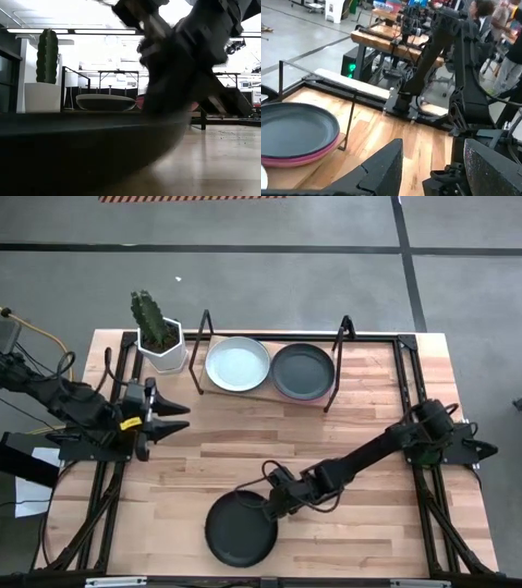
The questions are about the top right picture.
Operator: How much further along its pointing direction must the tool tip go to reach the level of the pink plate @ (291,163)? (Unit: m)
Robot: Roughly 0.240 m ahead of the tips.
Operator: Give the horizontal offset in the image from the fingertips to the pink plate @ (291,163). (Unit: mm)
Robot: 246 mm left, approximately.
